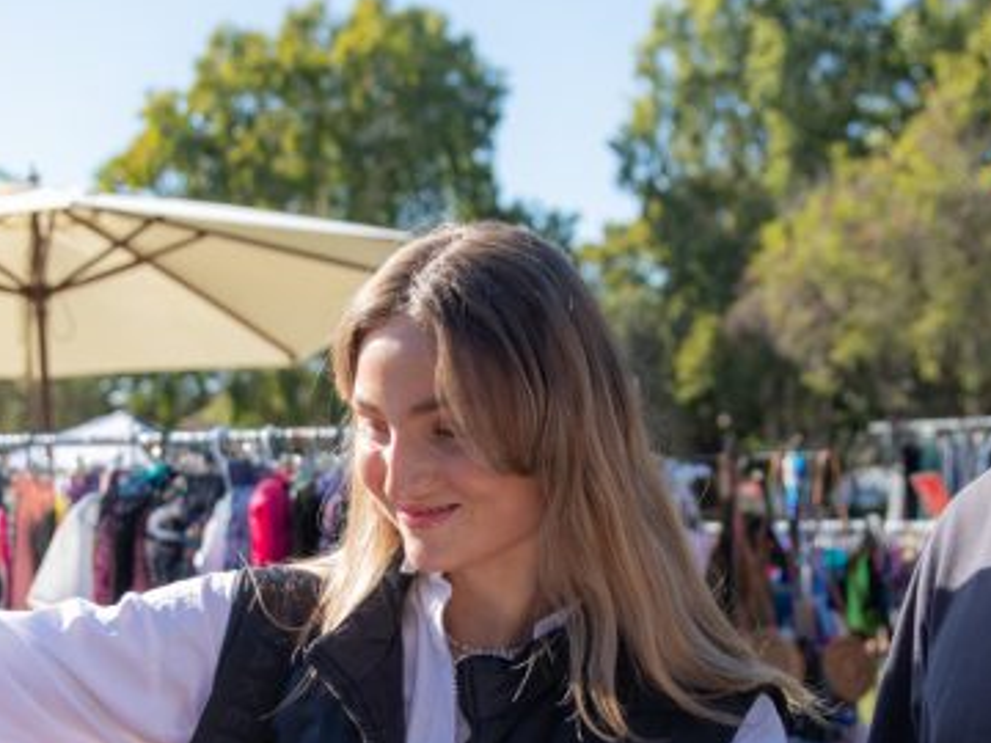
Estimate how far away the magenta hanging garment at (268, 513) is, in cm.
552.0
